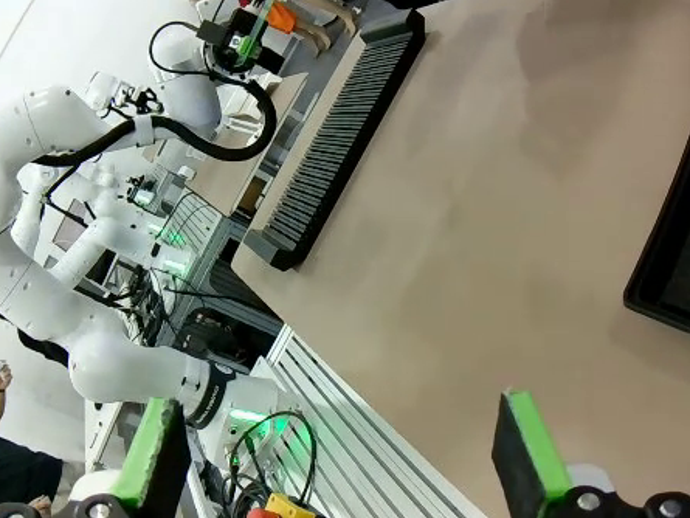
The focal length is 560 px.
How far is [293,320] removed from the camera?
2.669 feet

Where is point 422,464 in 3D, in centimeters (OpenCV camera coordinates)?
(10.1, 26.5, 68.7)

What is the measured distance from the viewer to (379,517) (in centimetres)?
69.8

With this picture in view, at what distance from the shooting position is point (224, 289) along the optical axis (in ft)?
7.097

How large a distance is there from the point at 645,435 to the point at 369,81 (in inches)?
29.49

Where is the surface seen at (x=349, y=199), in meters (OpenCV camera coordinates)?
(0.007, -0.090, 0.844)

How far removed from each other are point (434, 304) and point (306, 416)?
1.546 feet

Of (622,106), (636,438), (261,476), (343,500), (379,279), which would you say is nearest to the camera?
(636,438)

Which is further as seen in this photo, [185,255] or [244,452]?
[185,255]

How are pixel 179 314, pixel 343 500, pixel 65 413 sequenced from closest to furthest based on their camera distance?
1. pixel 343 500
2. pixel 179 314
3. pixel 65 413

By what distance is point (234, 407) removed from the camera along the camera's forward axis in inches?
38.48

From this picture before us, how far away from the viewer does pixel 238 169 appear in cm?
208.1

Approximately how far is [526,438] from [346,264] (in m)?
0.653

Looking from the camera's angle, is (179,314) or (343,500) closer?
(343,500)

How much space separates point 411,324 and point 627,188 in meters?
0.264

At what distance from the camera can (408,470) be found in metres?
0.703

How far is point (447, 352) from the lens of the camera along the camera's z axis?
524mm

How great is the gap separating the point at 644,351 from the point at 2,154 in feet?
2.541

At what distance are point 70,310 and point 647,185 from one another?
0.829m

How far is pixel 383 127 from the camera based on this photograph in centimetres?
85.1

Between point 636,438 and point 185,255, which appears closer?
point 636,438

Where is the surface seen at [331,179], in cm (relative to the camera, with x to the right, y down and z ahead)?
(-2.1, -12.5, 86.8)

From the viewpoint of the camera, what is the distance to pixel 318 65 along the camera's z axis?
4.369m
